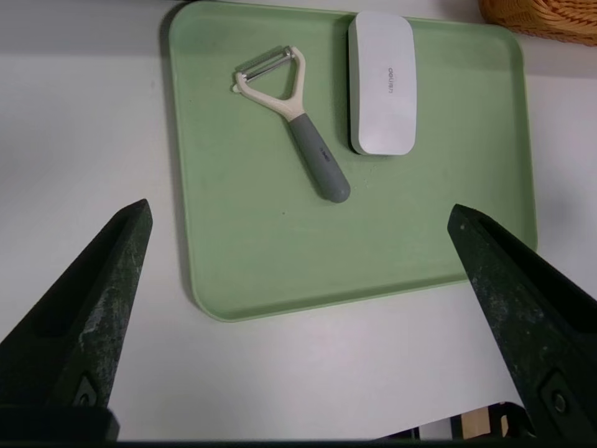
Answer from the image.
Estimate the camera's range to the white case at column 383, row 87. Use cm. Roughly 36.6cm.
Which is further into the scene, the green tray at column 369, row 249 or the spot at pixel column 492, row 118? The spot at pixel column 492, row 118.
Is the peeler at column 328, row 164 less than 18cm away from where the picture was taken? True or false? false
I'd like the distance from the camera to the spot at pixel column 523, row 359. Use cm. It's about 9.2cm away.
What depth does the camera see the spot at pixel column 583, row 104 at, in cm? Roughly 52.3cm.
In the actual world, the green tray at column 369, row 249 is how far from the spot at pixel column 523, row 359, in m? 0.303m or so.
